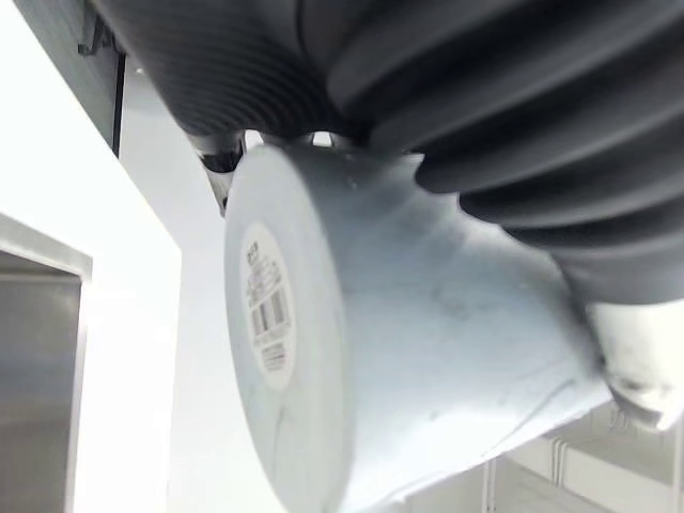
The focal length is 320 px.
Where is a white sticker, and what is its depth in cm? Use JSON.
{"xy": [267, 291], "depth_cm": 8.2}
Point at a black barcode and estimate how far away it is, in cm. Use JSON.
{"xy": [269, 314], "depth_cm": 8.2}
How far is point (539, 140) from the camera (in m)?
0.047
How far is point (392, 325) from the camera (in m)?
0.067
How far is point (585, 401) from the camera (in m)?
0.081
